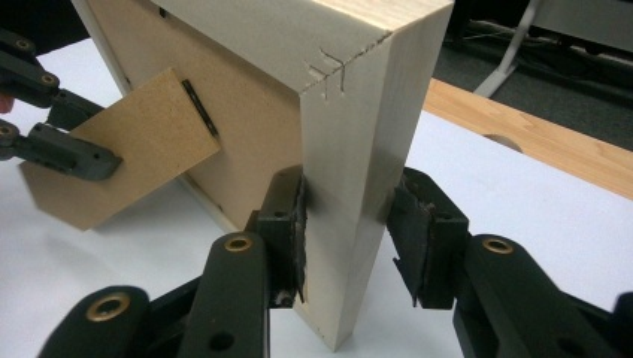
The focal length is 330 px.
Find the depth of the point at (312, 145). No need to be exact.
Looks like 8 centimeters.
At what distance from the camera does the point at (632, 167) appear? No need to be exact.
33 centimeters.
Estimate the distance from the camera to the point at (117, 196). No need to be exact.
Around 21 centimeters.
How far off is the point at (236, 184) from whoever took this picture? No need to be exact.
20 centimeters or so.
